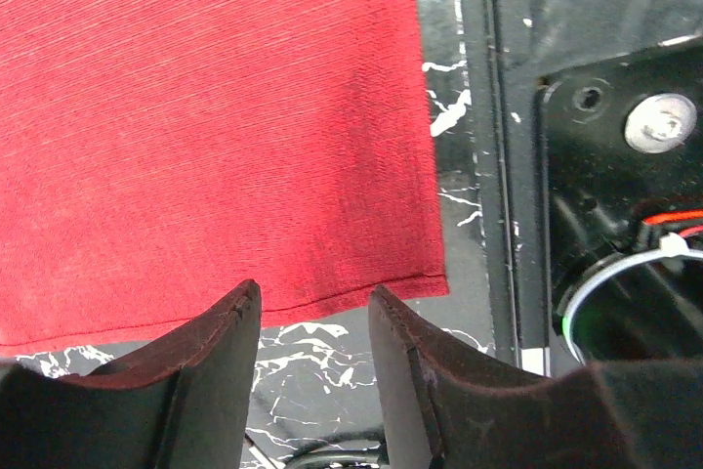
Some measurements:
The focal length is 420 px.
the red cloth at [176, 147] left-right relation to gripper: left
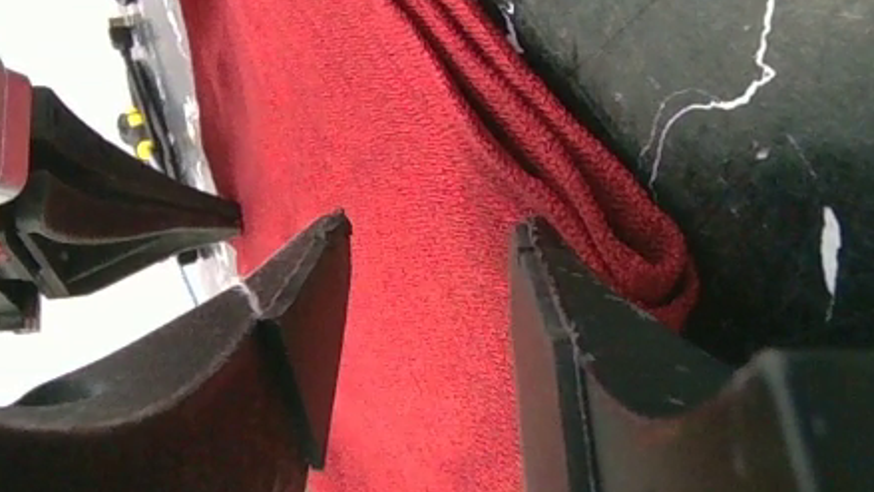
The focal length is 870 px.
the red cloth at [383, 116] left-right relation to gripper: left
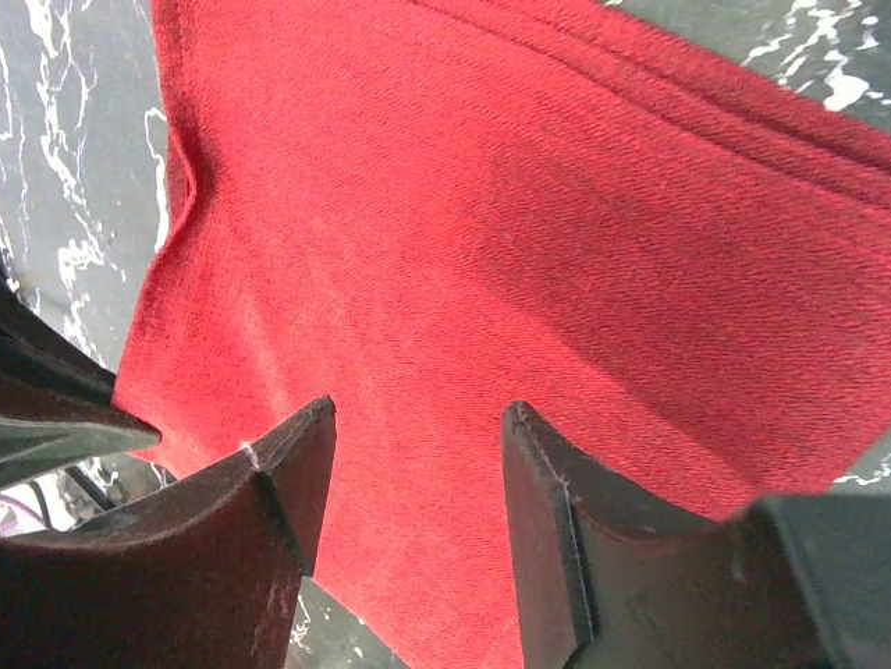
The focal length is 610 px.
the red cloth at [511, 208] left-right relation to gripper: right
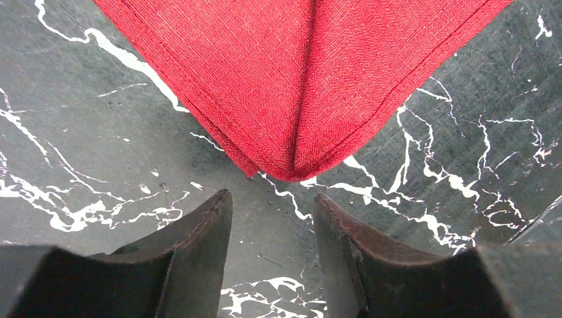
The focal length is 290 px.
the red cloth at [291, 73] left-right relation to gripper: right
